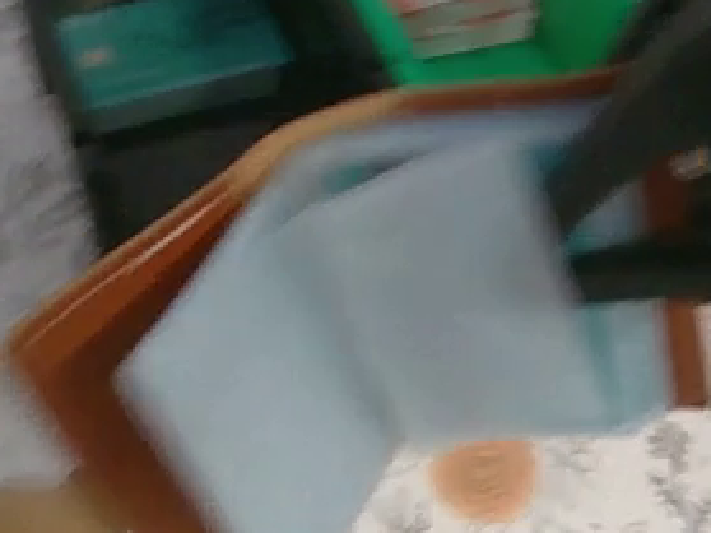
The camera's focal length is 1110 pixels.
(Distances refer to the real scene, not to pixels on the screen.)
The Euclidean distance from the point at 352,251 to the point at 360,95 measures 0.198 meters.
In this image, the point at 44,450 is behind the point at 470,230 by roughly 0.183 meters.
Weighing the point at 360,95 against the point at 437,233 for camera distance, the nearer is the point at 437,233.
The depth of the point at 707,133 is 0.184 meters.
Relative to the camera, the point at 307,309 sits at a depth of 0.255 meters.
As the crow flies, the point at 707,133 to the point at 44,450 is 0.307 meters.
In this image, the depth of the point at 352,251 is roughly 0.251 meters.
